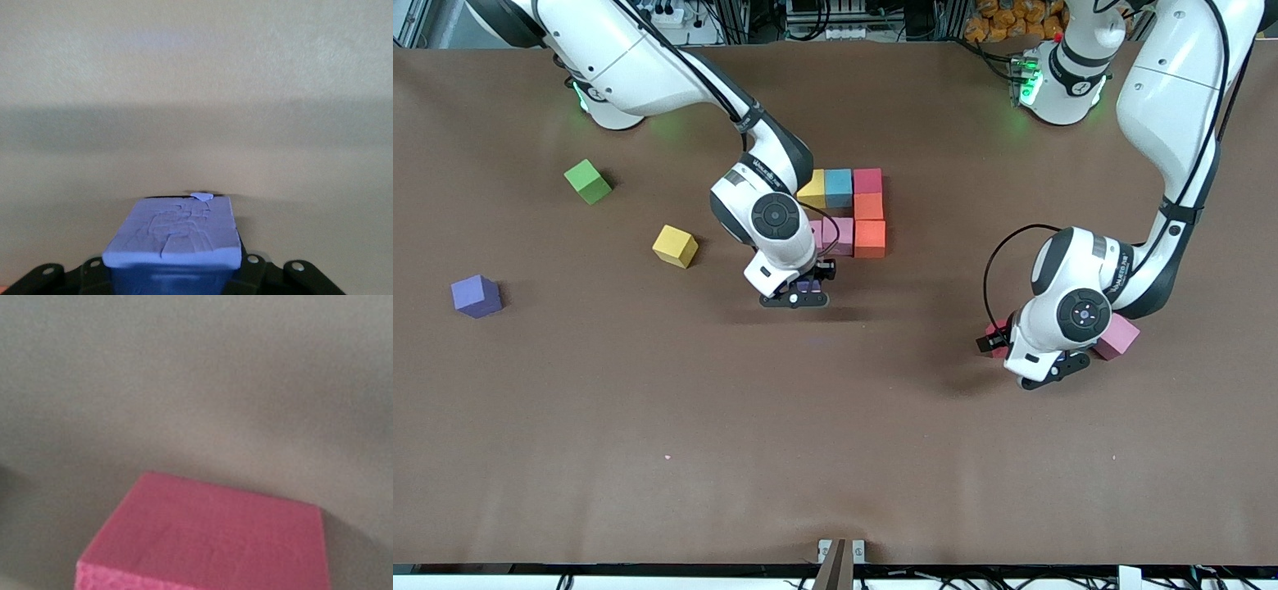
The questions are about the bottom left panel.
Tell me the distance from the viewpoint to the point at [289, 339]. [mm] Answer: Its depth is about 154 millimeters.
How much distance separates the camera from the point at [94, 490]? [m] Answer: The depth is 0.179 meters.
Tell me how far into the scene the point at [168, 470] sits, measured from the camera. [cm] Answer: Around 17.3 centimeters.
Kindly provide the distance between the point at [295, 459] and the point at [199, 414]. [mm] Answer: Estimated: 34 millimeters.
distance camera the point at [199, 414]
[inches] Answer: The camera is 6.5 inches from the point at [199, 414].
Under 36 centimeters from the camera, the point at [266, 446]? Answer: yes
